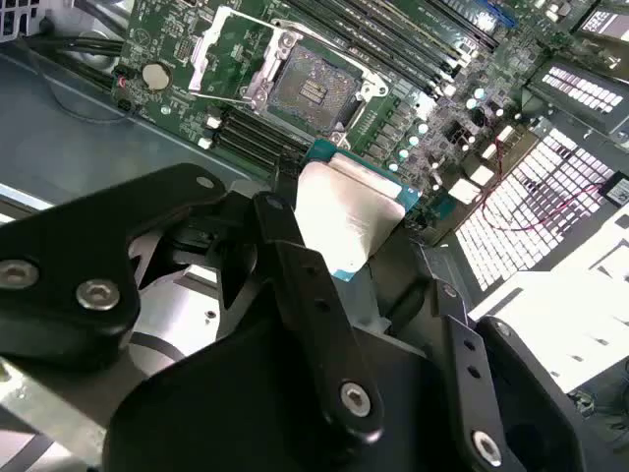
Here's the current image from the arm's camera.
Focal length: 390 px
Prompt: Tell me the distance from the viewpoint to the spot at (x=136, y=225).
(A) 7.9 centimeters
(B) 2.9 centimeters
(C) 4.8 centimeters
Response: A

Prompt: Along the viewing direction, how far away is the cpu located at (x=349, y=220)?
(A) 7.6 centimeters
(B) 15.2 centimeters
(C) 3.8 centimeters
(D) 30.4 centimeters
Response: B

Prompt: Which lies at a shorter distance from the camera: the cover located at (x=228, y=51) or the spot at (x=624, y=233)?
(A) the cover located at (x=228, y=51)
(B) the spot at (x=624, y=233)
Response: B

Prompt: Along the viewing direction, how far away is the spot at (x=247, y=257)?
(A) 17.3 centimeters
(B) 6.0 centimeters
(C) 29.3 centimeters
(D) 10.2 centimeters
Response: D

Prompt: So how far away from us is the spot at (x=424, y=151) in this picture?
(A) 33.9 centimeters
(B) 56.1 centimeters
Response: A

